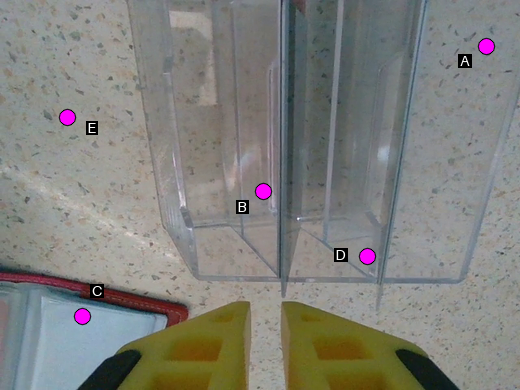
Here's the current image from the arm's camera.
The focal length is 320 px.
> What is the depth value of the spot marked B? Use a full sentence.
Measured from the camera, the spot marked B is 16.0 cm away.
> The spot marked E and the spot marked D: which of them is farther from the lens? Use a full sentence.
Given the spot marked E and the spot marked D, the farther one from the lens is the spot marked D.
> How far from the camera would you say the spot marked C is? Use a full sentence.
The spot marked C sits 16.5 cm from the camera.
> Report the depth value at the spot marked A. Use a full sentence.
The distance from the camera to the spot marked A comes out to 14.5 cm.
